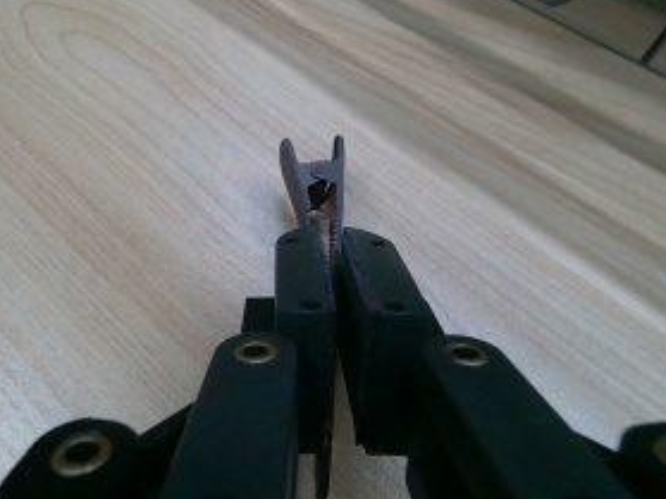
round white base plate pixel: Round white base plate not visible
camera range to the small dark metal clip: 10.9cm
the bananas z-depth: No bananas in this image
